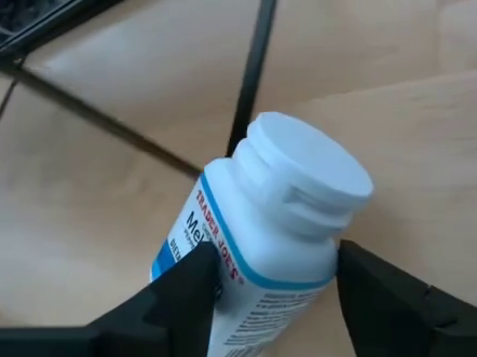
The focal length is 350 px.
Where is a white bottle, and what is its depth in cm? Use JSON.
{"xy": [280, 194], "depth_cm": 9.3}
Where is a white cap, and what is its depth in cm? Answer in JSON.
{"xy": [301, 178], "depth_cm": 9.1}
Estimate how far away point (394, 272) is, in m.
0.082
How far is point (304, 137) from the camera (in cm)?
11.1
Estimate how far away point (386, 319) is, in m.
0.073
